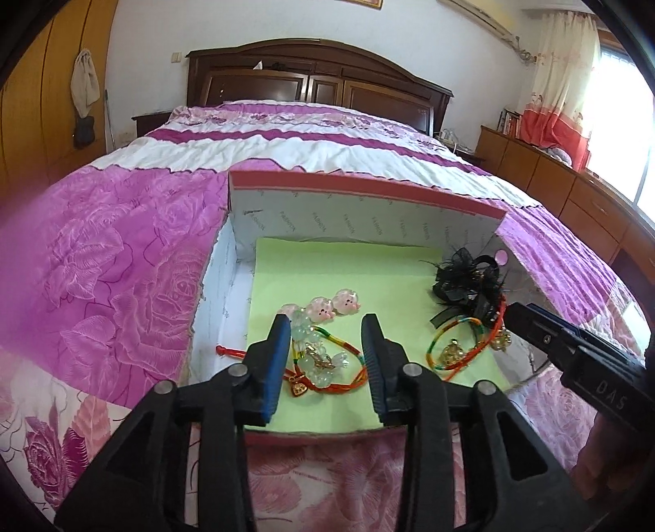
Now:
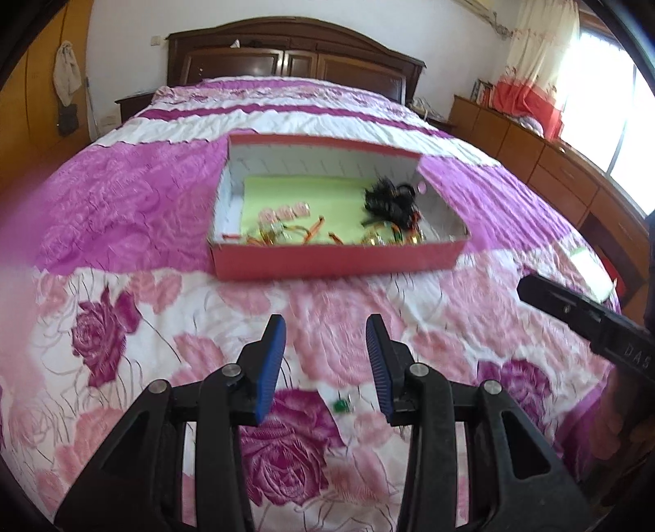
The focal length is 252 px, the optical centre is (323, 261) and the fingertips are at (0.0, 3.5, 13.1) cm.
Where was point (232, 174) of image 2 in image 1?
[237, 233]
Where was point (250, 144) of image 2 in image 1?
[266, 187]
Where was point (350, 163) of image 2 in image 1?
[414, 223]
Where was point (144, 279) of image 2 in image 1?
[96, 419]
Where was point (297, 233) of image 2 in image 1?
[342, 350]
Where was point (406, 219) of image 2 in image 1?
[491, 313]
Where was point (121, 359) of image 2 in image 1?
out of view
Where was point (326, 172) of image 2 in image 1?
[381, 235]
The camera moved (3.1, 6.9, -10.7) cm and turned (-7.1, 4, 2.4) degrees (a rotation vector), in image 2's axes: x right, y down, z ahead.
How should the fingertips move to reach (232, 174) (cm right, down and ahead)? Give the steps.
Same point in image 1: (237, 233)
Lens distortion: too large to triangulate
Depth by eye ≈ 30.4 cm
Right of the camera ≈ -12.0 cm
Down from the camera ≈ -11.5 cm
Offset = (right, down, depth) - fingertips = (-12.0, -11.5, 30.4) - (0.0, 3.5, 13.1) = (-12.0, -15.0, 17.3) cm
Between the fingers? no
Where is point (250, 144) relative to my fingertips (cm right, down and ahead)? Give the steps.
Same point in image 1: (266, 187)
Lens distortion: too large to triangulate
Depth by eye ≈ 27.6 cm
Right of the camera ≈ -8.9 cm
Down from the camera ≈ -14.4 cm
Offset = (right, down, depth) - fingertips = (-8.9, -14.4, 27.6) - (0.0, 3.5, 13.1) = (-8.9, -17.9, 14.5) cm
Between the fingers? no
